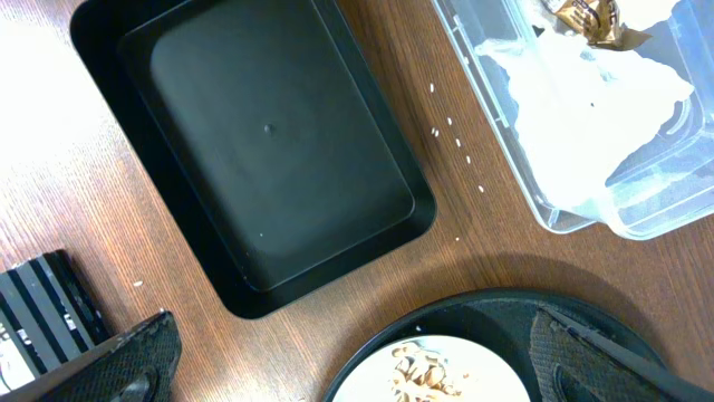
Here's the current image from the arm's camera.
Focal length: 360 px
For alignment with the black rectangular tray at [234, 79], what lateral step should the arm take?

The side-to-side move that centers the gripper on the black rectangular tray is 10.5 cm left.

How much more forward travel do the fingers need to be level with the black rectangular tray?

Looking down the gripper's axis, the fingertips are behind the black rectangular tray by 25.2 cm.

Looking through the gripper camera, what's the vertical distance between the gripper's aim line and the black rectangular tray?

In the gripper frame, the vertical correction needed to align with the black rectangular tray is 3.1 cm up.

